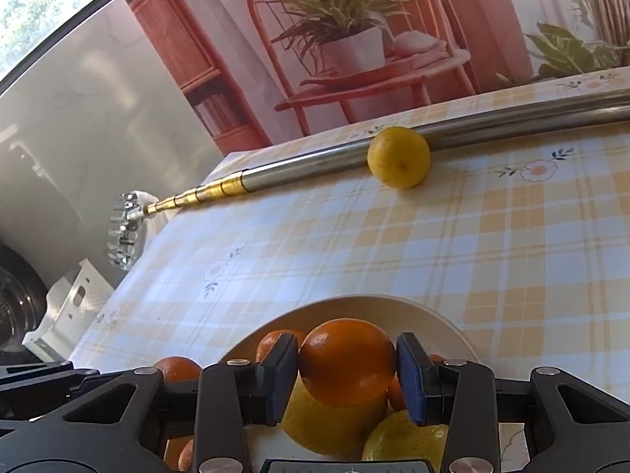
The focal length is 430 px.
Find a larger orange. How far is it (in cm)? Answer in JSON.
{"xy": [345, 361], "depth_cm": 12.8}
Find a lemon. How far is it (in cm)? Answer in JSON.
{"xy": [400, 153], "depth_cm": 34.9}
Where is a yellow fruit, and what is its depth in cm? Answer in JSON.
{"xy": [396, 438], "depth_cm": 16.0}
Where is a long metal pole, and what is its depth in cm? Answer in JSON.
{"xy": [627, 109], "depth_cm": 29.2}
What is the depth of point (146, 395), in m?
0.076
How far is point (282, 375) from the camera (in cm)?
10.7
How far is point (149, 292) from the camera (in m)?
0.459
